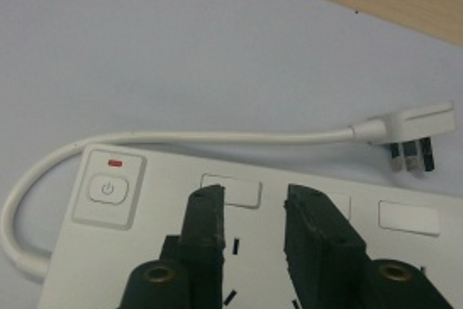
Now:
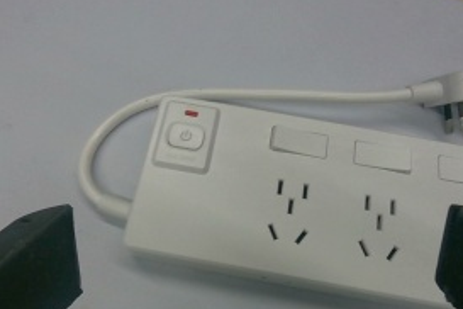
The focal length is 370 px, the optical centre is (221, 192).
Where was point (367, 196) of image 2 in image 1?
hidden
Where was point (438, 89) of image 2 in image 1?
[381, 128]
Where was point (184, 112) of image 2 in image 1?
[106, 163]
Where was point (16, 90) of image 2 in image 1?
out of view
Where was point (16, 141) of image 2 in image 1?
out of view
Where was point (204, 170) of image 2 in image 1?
[126, 226]
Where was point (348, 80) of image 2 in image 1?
[292, 116]
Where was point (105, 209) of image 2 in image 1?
[24, 269]
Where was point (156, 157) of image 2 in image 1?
[76, 213]
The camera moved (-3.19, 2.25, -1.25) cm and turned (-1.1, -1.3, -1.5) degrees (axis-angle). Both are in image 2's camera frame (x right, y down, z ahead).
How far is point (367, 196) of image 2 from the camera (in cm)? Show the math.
In image 1: hidden, so can't triangulate
Estimated depth: about 18.4 cm
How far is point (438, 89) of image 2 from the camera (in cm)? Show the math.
In image 1: (381, 128)
Lens distortion: small
Without the rotation = (381, 128) rotated by (1.1, 1.3, 1.5) degrees = (393, 124)
Parallax in x = 393 - 438 = -45 px
Pixels from centre = 393 - 221 = 172 px
Depth = (focal length * move right - pixels from centre * move ahead) / parallax = (370 * (-3.19) - 172 * (-1.25)) / (-45) = (-1180.3 - (-215)) / (-45) = -965.3 / (-45) = 21.5 cm
